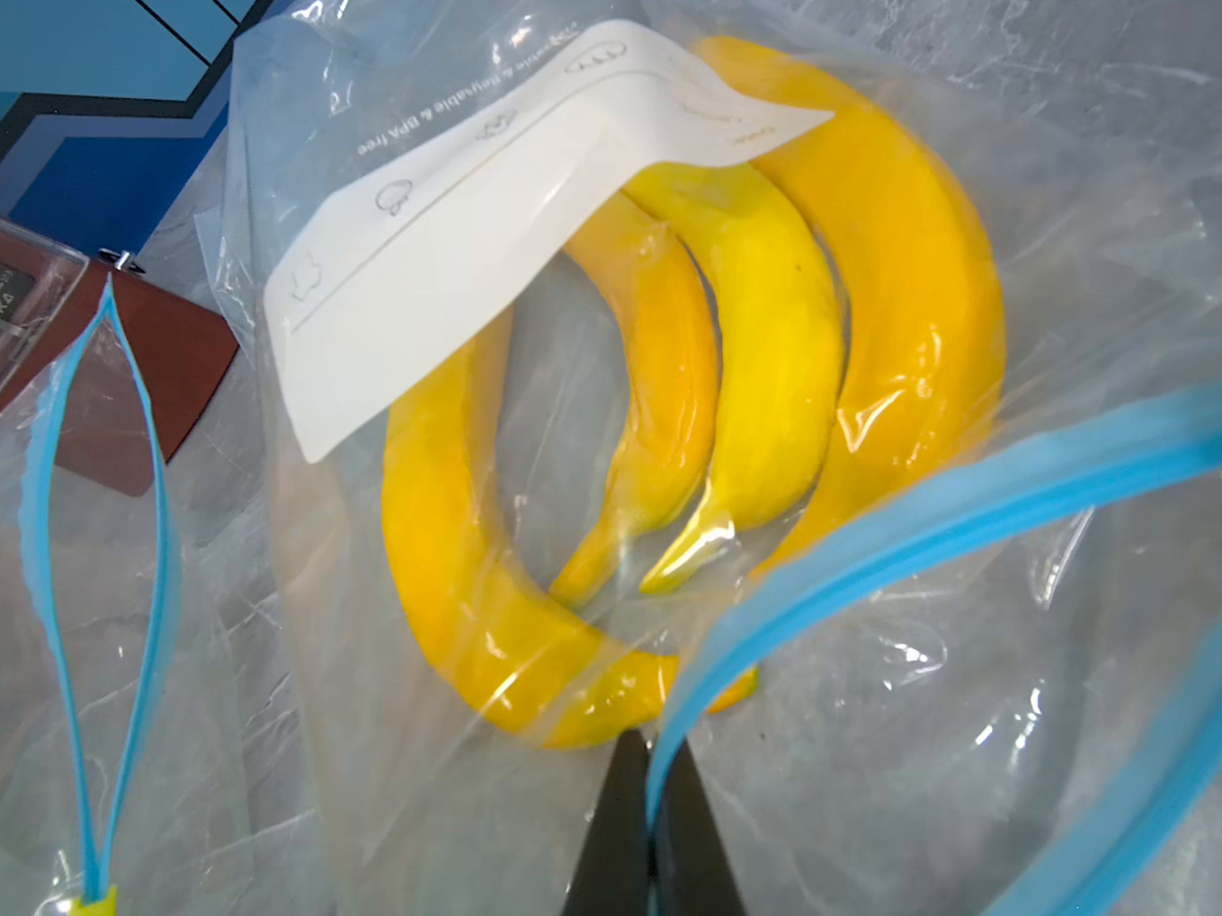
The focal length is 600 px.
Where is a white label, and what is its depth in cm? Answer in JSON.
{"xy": [424, 245], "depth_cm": 14.8}
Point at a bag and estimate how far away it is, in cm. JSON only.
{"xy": [1078, 546], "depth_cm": 14.3}
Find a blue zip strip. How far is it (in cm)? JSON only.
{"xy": [1078, 879], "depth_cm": 12.2}
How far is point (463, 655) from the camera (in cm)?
16.6
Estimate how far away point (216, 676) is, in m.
0.232
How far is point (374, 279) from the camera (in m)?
0.150
